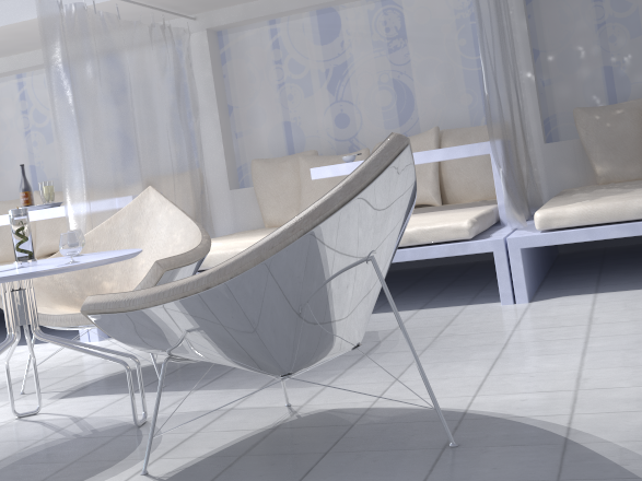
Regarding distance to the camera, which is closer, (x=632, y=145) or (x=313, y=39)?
(x=632, y=145)

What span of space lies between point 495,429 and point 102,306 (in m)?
1.01

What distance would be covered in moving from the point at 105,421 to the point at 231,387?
1.57 feet

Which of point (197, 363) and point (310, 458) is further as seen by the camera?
point (197, 363)

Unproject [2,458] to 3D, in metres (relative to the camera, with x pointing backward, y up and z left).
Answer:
(-2.81, -0.64, 0.93)

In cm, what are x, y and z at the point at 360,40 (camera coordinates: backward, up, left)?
(-678, 140, -28)

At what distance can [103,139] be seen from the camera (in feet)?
17.8

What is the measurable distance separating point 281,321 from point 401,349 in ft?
4.90

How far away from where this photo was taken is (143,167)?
6.00 meters

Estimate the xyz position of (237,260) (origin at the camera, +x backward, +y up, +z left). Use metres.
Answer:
(-2.16, -0.04, 0.19)

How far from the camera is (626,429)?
2324mm

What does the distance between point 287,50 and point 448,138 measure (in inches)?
55.2

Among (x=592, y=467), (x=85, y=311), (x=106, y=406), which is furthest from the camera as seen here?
(x=106, y=406)

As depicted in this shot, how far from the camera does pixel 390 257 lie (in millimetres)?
2581

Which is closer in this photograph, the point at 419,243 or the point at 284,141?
the point at 419,243

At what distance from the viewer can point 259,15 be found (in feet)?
22.2

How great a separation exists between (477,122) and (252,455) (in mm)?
4481

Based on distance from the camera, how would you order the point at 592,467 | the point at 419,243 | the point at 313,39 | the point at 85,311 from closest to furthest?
the point at 592,467 < the point at 85,311 < the point at 419,243 < the point at 313,39

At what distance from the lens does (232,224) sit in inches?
275

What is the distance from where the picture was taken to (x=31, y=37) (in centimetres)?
680

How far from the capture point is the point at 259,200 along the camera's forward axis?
6774mm

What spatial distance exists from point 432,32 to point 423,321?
296 centimetres

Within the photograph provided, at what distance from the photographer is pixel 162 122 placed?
20.2 ft
